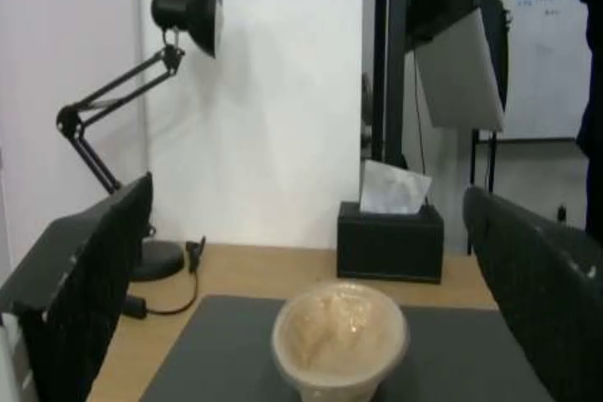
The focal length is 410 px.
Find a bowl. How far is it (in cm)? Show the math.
Pixel: (340, 347)
Endpoints: (280, 308), (382, 382)
Apparent size = √((382 - 280)² + (382 - 308)²) = 126 px
Real size ≈ 14.9 cm
Depth = focal length × real size / apparent size = 410 × 14.9 / 126 = 48.5 cm
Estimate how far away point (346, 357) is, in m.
0.52
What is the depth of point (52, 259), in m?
0.10
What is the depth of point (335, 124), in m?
0.93
